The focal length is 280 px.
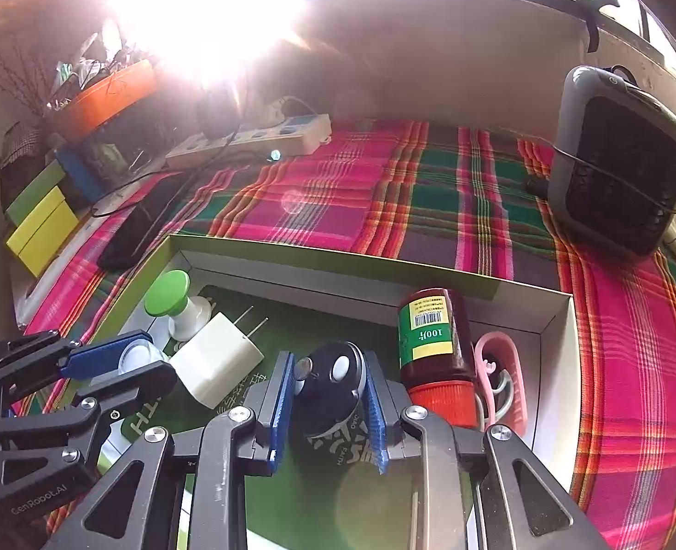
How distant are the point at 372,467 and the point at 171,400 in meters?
0.112

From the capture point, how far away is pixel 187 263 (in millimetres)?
192

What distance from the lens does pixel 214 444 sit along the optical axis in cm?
6.0

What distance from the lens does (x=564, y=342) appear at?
91 millimetres

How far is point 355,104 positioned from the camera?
338mm

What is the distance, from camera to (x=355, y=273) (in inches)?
5.37

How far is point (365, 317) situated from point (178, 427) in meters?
0.118

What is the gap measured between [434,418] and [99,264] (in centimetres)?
33.3

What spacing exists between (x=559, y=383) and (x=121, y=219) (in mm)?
467

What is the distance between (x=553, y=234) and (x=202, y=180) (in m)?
0.367

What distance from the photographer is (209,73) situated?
0.933ft

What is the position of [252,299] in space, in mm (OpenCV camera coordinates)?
(-52, 15, 167)

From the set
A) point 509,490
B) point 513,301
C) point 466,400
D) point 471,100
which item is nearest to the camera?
point 509,490

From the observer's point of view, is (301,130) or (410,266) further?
(301,130)

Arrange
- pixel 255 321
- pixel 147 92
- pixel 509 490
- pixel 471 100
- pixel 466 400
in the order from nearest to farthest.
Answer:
pixel 509 490 → pixel 466 400 → pixel 255 321 → pixel 471 100 → pixel 147 92

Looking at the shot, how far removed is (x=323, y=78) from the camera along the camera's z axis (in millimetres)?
322

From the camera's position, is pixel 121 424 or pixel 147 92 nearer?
pixel 121 424

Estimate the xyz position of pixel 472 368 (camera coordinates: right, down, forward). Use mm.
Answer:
(50, 34, 92)

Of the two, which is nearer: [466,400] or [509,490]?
[509,490]

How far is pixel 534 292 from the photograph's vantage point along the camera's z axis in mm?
103

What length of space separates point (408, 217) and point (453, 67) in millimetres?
232

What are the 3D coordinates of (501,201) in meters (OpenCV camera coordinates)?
(0.136, -0.062, 0.201)

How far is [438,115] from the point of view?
0.308 m
